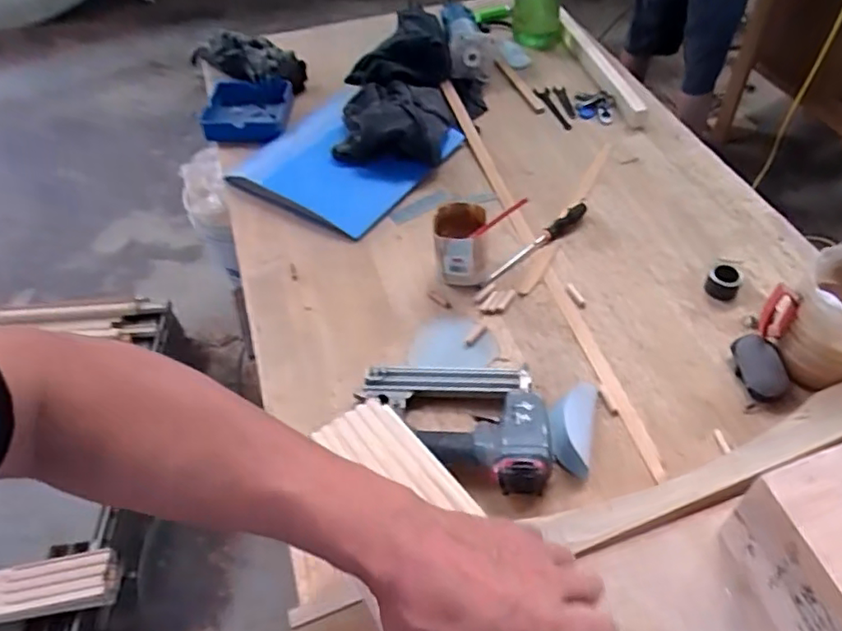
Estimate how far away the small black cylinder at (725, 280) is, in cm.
85.8
